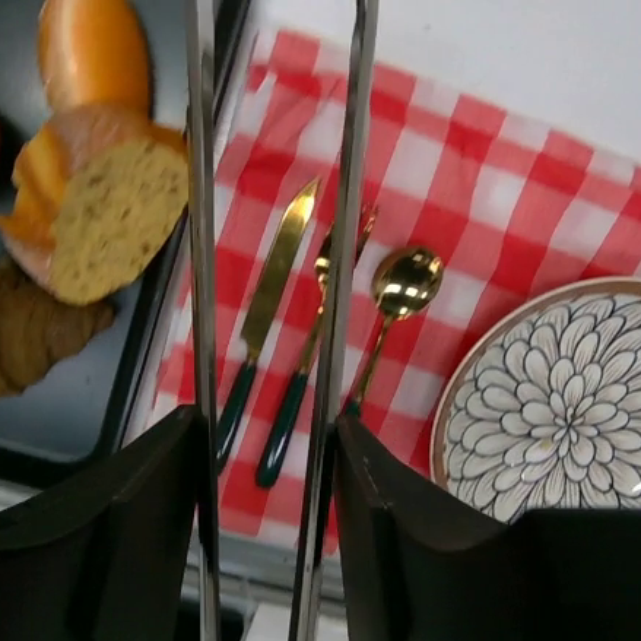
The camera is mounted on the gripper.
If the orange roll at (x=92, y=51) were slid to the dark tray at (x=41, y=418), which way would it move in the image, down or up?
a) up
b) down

b)

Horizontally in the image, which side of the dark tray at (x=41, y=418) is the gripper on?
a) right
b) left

a)

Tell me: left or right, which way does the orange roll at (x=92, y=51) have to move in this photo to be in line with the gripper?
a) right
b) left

a)

